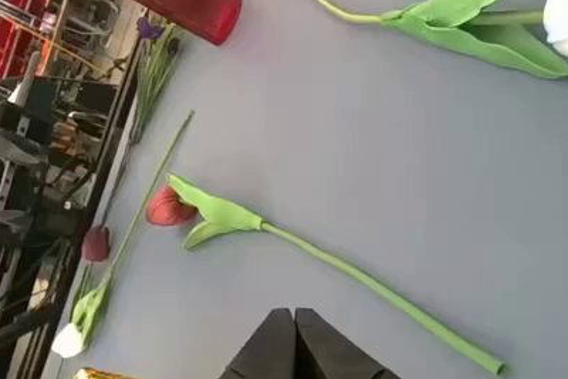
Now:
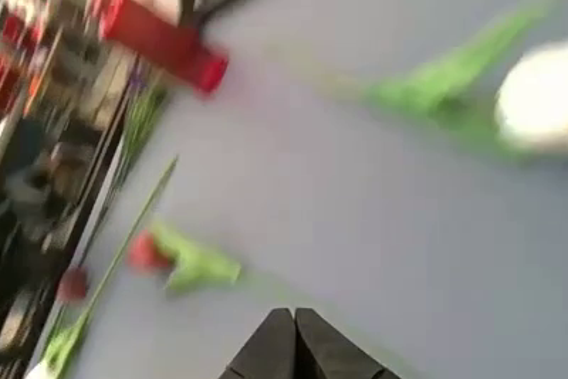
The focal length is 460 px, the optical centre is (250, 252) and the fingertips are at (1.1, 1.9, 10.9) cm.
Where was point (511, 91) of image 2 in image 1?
[553, 6]
